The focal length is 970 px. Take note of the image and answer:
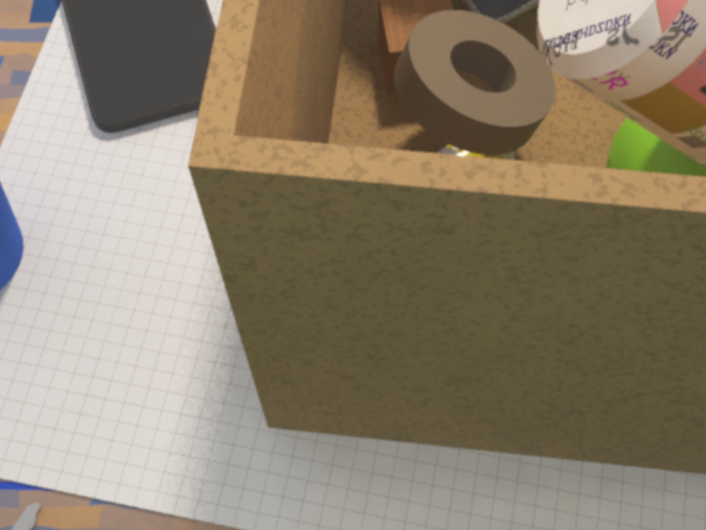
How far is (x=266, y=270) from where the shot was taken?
0.901ft

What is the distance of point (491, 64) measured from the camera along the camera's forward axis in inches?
17.67

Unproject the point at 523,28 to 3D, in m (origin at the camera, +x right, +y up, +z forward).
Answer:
(0.091, 0.126, 0.514)

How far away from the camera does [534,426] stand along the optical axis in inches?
14.94

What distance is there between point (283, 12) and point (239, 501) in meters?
0.215

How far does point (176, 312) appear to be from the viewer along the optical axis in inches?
17.65

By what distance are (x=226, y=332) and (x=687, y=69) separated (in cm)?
23.4

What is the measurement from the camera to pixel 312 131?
40.4 cm

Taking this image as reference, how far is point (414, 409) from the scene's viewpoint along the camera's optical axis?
37.7cm

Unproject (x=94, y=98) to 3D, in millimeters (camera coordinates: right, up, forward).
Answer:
(-131, 85, 490)

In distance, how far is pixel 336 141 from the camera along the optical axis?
1.590ft

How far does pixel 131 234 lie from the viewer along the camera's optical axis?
1.529 feet

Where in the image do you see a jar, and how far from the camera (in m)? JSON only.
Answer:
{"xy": [705, 55], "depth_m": 0.301}
